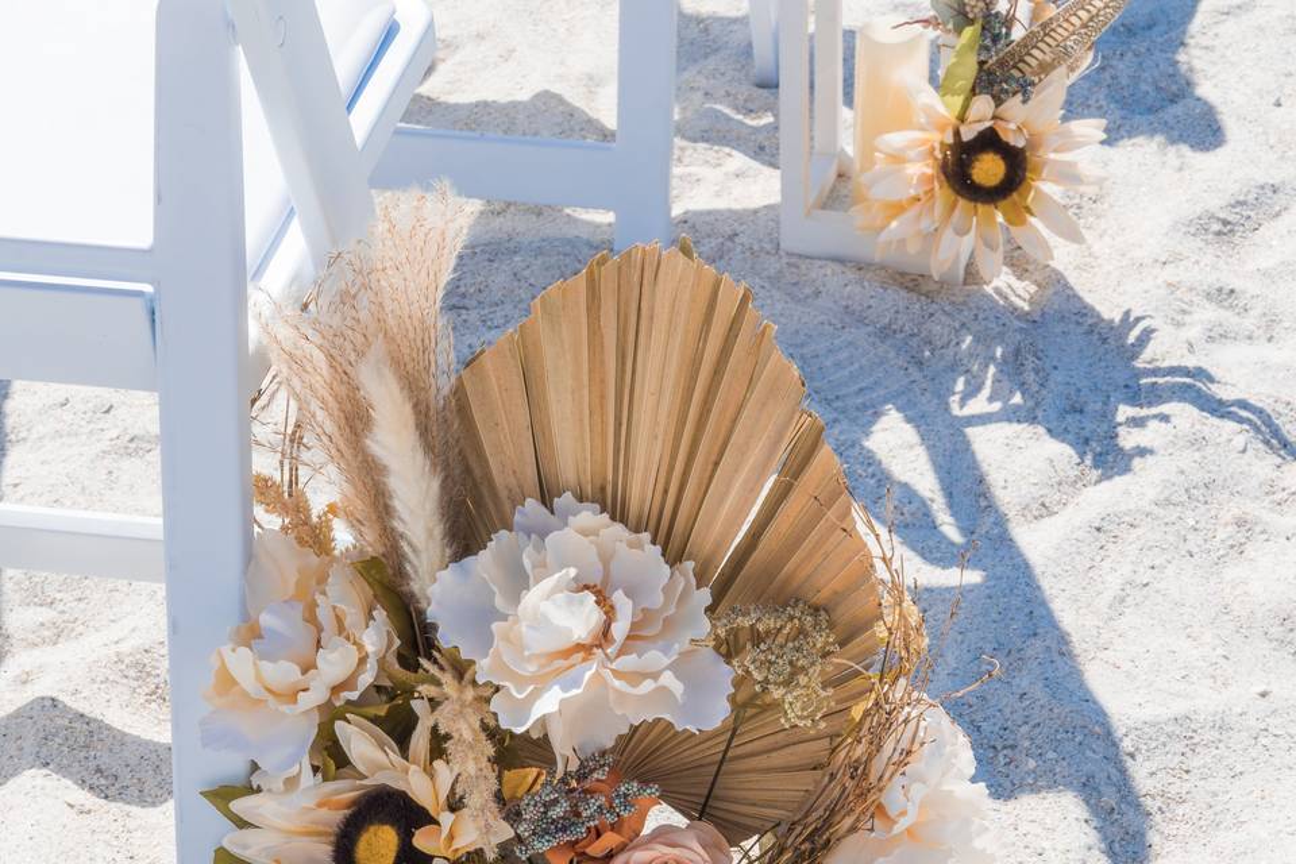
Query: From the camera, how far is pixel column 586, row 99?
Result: 2.101 m
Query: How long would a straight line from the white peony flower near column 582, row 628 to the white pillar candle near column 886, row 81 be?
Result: 0.934 m
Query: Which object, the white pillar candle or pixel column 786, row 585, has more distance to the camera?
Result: the white pillar candle
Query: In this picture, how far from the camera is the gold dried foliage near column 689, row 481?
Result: 0.913 m
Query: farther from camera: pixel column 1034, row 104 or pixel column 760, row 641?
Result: pixel column 1034, row 104
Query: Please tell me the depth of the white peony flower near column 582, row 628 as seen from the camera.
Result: 0.865 m
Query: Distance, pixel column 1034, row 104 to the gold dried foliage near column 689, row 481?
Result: 0.761 m
